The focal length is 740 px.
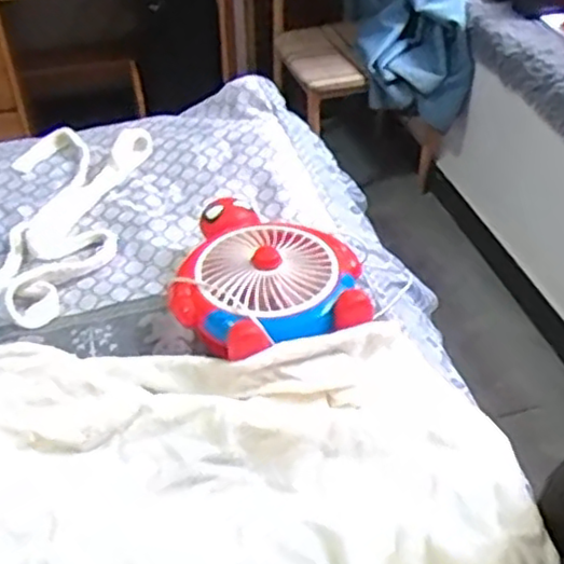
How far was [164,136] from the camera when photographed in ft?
4.68

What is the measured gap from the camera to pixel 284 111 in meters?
1.48

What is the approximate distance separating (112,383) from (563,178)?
4.620ft

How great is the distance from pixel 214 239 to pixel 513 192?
47.12 inches

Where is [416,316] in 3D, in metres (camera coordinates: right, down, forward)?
(0.204, 0.052, 1.115)

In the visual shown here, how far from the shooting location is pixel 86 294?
3.583 feet

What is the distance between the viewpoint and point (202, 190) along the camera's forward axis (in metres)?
1.30

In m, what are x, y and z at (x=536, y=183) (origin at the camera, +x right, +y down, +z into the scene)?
(0.666, -0.257, 1.939)

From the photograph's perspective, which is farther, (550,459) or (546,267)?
(546,267)

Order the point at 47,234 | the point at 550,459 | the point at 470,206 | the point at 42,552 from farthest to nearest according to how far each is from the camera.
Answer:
the point at 470,206 > the point at 550,459 > the point at 47,234 > the point at 42,552

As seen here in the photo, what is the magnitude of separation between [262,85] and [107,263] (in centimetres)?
58.2

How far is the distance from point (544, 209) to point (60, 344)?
138.4cm

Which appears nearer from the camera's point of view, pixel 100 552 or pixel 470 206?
pixel 100 552

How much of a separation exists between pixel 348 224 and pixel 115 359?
1.593 feet

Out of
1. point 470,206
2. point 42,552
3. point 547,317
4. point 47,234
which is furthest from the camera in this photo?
point 470,206

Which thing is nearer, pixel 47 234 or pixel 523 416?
pixel 47 234

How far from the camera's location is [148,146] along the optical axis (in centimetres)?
138.9

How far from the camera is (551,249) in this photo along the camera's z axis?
194.9 cm

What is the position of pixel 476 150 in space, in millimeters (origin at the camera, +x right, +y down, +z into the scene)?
(519, -351, 1983)

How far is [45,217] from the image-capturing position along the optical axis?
1.21 m

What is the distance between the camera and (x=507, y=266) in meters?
1.95

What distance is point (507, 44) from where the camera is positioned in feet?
5.49

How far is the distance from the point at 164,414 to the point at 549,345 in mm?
1153
